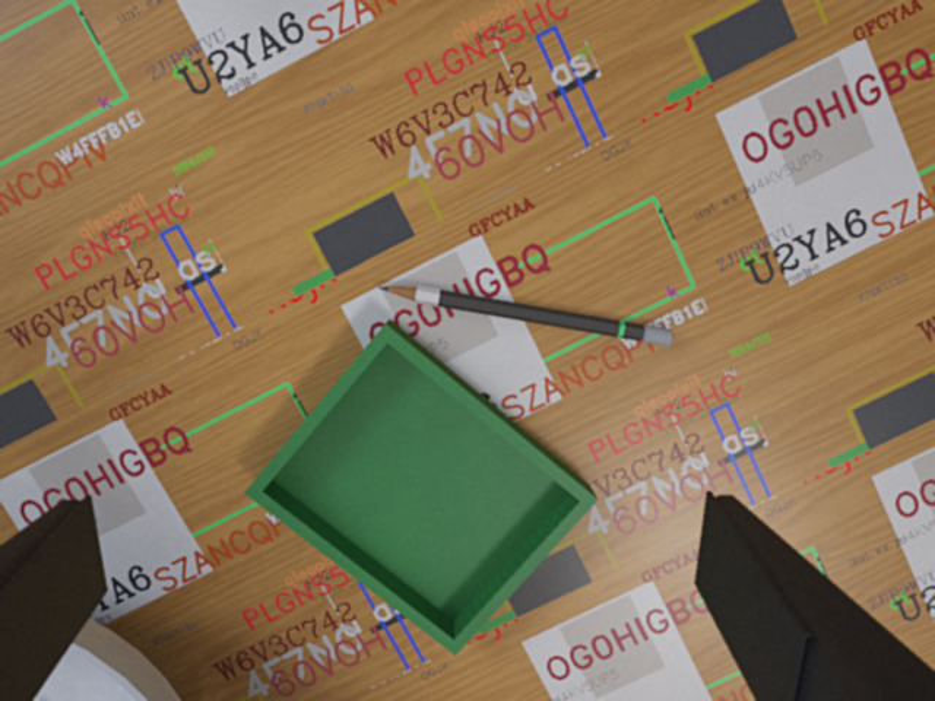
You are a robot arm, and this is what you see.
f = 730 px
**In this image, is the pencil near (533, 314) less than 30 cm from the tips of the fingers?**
Yes

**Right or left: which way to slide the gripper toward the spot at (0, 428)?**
Left

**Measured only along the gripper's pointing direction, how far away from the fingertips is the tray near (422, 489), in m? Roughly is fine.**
Roughly 0.19 m

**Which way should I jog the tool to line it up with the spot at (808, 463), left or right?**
Right

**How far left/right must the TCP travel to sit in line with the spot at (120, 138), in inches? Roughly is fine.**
Left: 5 in

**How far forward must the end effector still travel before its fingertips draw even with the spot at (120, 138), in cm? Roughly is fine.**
Roughly 22 cm

